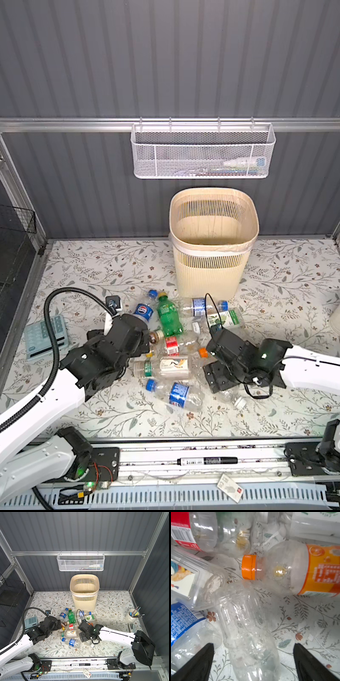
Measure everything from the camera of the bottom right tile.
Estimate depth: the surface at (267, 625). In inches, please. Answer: 6.4 in
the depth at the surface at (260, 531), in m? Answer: 0.152 m
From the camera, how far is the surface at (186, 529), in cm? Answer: 10.3 cm
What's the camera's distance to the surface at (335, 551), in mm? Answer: 95 mm
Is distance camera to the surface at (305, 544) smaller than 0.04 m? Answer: No
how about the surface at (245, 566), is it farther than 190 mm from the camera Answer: No
